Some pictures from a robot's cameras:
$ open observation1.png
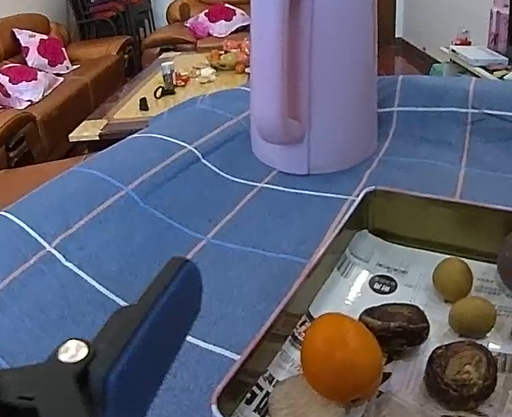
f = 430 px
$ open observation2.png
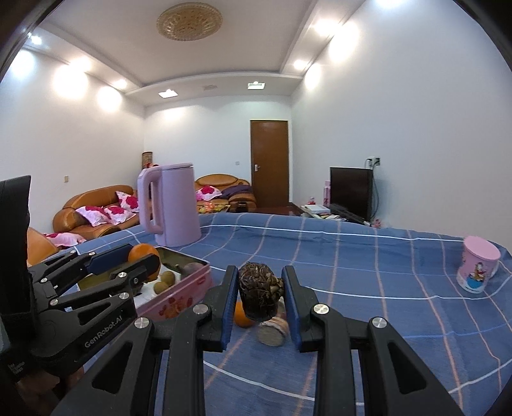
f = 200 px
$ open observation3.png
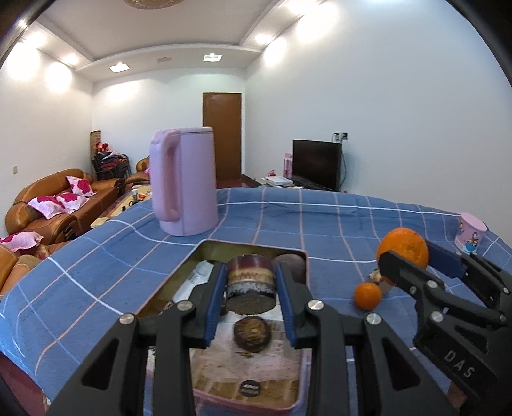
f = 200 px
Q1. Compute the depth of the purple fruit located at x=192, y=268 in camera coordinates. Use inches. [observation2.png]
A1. Roughly 11.2 inches.

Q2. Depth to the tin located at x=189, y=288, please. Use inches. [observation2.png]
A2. Somewhere near 10.0 inches.

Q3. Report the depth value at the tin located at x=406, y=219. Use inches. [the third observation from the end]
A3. It's 11.3 inches away.

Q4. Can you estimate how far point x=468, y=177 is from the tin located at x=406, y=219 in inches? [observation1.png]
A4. ~4.8 inches

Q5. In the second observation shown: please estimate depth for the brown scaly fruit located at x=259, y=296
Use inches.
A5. About 3.9 inches from the camera.

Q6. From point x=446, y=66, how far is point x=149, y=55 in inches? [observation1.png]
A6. Best guess: 87.9 inches.

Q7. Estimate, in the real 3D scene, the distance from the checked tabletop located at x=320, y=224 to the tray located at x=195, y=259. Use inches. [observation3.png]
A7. Somewhere around 11.0 inches.

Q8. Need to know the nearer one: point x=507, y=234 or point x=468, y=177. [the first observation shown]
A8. Point x=507, y=234 is nearer.

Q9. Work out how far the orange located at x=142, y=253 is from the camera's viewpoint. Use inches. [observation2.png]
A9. That's 6.5 inches.

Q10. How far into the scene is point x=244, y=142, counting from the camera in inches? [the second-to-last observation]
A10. Around 165.5 inches.

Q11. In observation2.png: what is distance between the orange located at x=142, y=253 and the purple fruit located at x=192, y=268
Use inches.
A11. That's roughly 5.0 inches.

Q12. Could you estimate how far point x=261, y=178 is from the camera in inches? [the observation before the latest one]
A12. Depth: 174.4 inches.

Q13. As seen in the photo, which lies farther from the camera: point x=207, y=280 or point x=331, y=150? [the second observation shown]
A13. Point x=331, y=150 is further away.

